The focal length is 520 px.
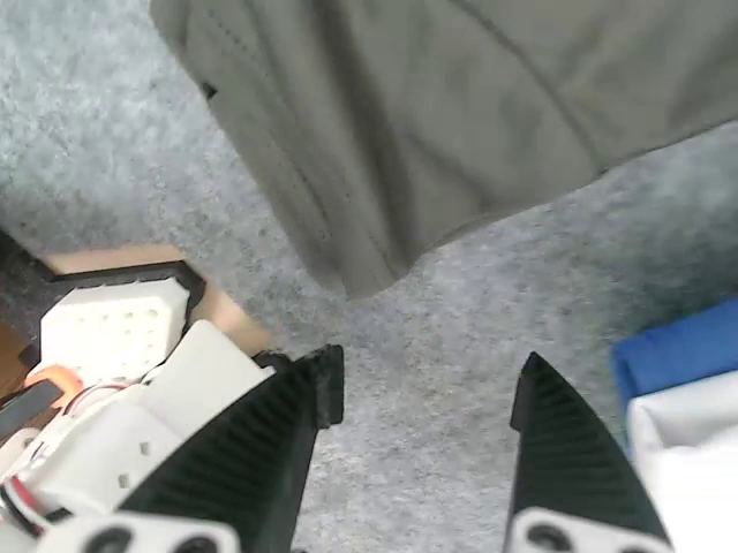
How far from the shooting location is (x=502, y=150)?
16.8cm

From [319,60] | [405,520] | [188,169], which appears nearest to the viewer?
[319,60]

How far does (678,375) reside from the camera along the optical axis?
16.2 cm

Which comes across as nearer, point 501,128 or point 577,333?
point 501,128

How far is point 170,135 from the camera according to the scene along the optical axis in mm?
180

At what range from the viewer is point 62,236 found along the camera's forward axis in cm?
20.6

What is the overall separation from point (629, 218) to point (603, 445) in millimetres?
101

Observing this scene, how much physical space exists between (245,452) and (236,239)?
11.6 centimetres

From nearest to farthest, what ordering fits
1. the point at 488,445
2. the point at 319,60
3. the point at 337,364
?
the point at 337,364, the point at 319,60, the point at 488,445

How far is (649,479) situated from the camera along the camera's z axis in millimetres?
161

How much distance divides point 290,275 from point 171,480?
12.2cm

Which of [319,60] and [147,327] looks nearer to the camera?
[319,60]

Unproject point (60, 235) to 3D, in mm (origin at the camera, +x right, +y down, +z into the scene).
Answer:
(-126, -17, 206)

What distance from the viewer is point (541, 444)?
0.098 m

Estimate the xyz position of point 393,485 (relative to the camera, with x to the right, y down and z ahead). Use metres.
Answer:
(0.007, 0.104, 0.259)

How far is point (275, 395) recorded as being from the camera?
0.113 meters

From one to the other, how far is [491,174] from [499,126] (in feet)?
0.052

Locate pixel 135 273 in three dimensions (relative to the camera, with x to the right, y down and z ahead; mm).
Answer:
(-98, -1, 209)

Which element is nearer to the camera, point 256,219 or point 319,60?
point 319,60

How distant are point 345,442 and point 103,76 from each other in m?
0.180

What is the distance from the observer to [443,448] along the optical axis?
242mm

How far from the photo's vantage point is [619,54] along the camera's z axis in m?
0.150

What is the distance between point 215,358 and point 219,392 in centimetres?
1.4
